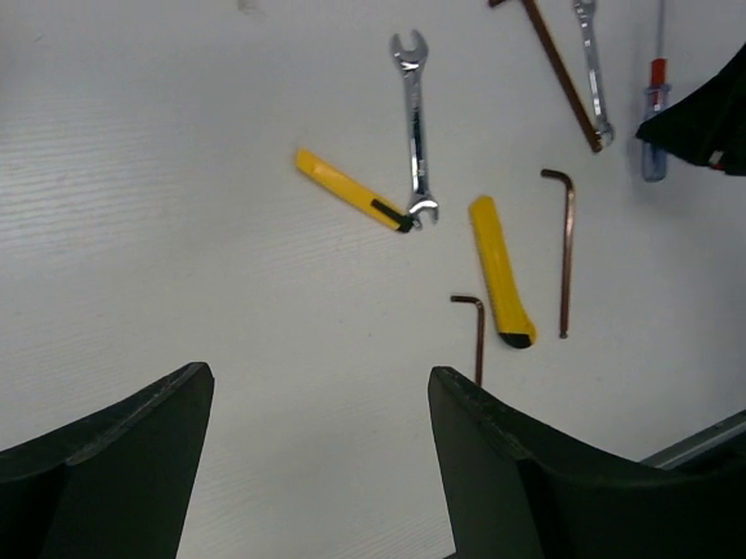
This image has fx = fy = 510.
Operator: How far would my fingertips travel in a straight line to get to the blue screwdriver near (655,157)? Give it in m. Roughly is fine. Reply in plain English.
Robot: Straight-line range from the fingertips to the blue screwdriver near (655,157): 0.44 m.
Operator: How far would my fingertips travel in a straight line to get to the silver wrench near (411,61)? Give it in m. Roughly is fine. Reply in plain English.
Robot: Straight-line range from the fingertips to the silver wrench near (411,61): 0.32 m.
